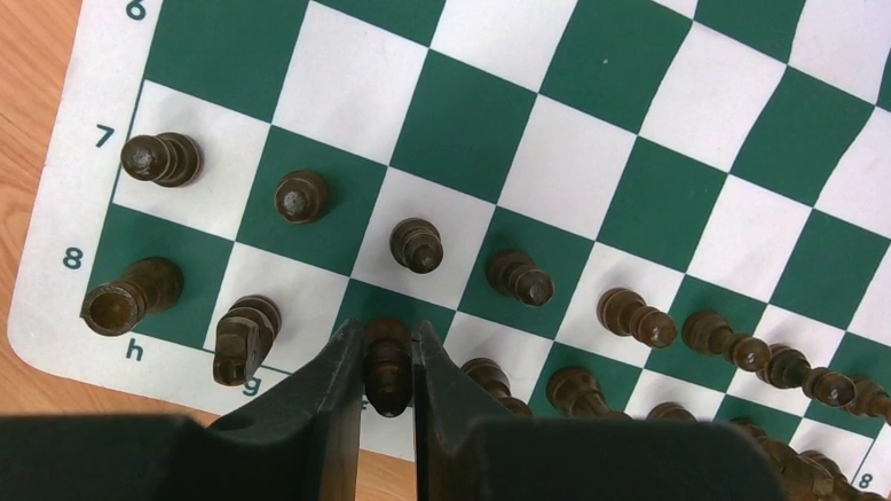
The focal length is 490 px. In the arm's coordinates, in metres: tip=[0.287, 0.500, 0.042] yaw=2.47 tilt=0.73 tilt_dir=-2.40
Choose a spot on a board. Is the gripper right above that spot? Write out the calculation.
Board: pixel (647, 139)
Spot straight below the gripper: (389, 332)
Gap right in the picture ≈ 0.086 m
Gap up in the picture ≈ 0.058 m
Picture right, in the arm's axes = (cos(yaw), sin(yaw)) = (cos(2.47), sin(2.47)) = (-0.783, 0.622)
Picture up, in the arm's axes = (-sin(yaw), cos(yaw)) = (-0.622, -0.783)
Move = gap right × picture right + gap up × picture up = 0.086 × (-0.783, 0.622) + 0.058 × (-0.622, -0.783) = (-0.103, 0.008) m
Target = tip + move = (0.287, 0.500) + (-0.103, 0.008) = (0.184, 0.508) m
Distance to move = √((-0.103)² + 0.008²) = 0.103 m
Lined up (within 0.02 m)? 0.103 ≥ 0.02, so no
